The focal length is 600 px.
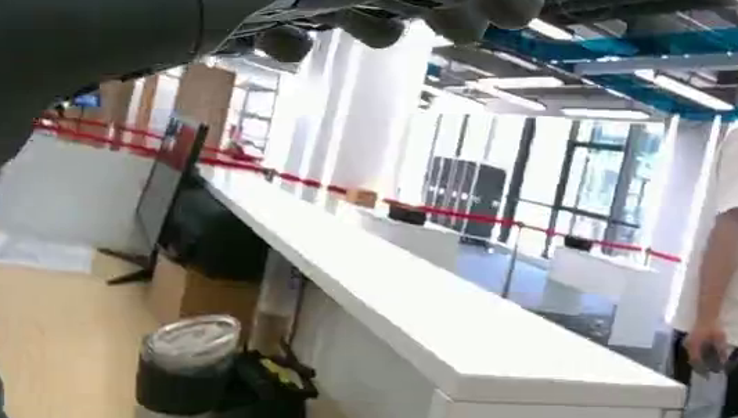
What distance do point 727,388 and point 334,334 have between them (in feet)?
3.897

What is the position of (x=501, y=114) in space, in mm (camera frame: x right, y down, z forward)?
(1169, -838, 5156)

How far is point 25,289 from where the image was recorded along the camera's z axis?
1062 millimetres

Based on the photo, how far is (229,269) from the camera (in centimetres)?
99.5

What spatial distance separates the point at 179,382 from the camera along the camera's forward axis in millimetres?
561

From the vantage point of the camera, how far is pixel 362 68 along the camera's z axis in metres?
4.528

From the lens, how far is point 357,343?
0.853 m

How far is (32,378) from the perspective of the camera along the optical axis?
2.496ft

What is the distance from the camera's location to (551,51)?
489.5 cm

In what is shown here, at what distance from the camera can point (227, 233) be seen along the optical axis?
98.6 cm

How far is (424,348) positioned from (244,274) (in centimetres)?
66.4

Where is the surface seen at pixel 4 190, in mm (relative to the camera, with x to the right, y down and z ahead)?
(-859, -46, 1417)

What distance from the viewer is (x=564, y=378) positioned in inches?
15.13

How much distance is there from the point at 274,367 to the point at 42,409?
27.3 cm

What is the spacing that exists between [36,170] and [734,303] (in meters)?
1.775

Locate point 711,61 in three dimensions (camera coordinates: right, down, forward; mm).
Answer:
(2505, -1079, 4192)

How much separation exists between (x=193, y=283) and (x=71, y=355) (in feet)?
0.658

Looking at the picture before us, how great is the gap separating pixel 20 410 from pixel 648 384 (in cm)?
64.8
